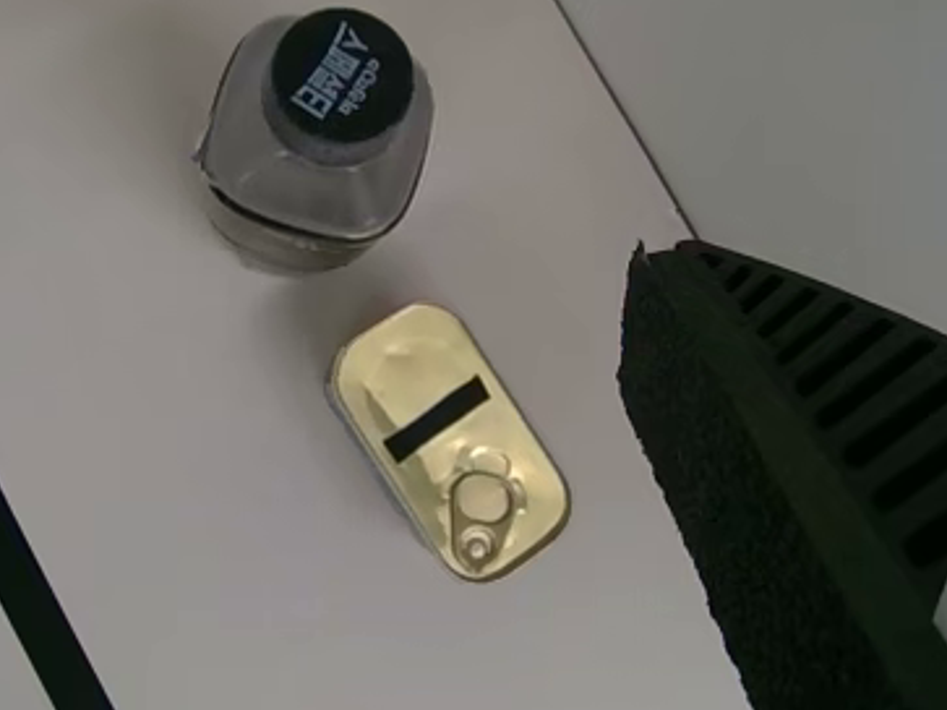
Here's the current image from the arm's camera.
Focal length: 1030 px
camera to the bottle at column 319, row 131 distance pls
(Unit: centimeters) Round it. 26 cm
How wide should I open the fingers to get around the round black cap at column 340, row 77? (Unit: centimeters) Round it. 4 cm
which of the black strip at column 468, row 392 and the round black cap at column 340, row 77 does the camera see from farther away The black strip
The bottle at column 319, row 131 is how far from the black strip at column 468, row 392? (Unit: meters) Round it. 0.15 m
